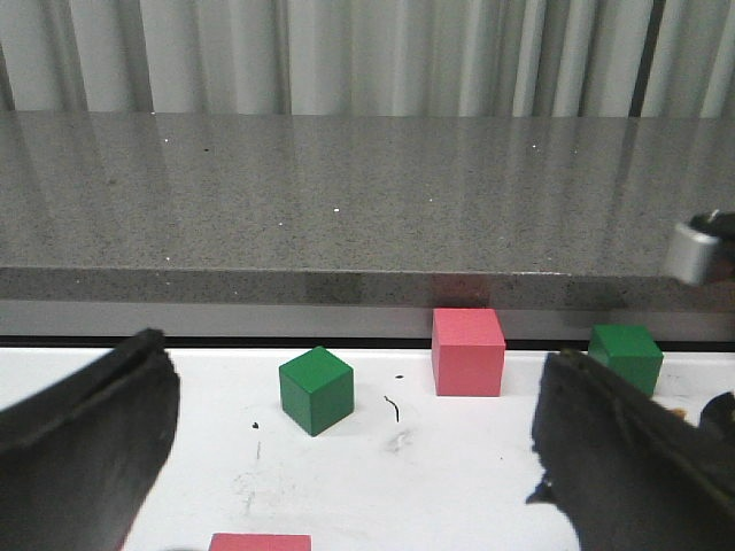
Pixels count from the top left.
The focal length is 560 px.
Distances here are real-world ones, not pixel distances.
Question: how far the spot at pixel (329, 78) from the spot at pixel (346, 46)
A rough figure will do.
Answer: 71 millimetres or so.

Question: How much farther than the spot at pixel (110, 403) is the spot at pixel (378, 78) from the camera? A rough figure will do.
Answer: It's 1046 millimetres farther away.

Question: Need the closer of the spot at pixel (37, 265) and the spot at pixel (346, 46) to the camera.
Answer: Going with the spot at pixel (37, 265).

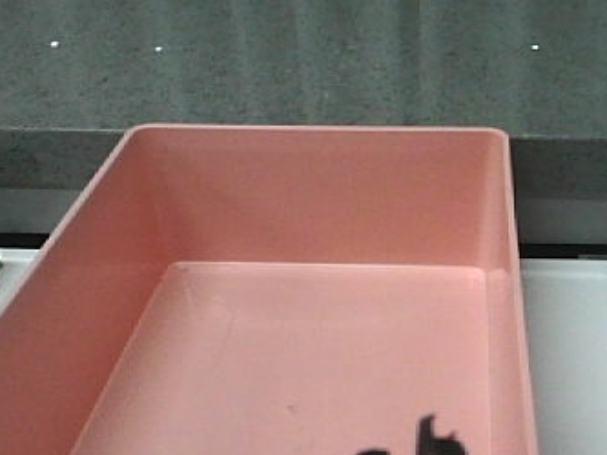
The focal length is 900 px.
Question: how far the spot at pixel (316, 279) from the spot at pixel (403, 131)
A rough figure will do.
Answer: 117 millimetres or so.

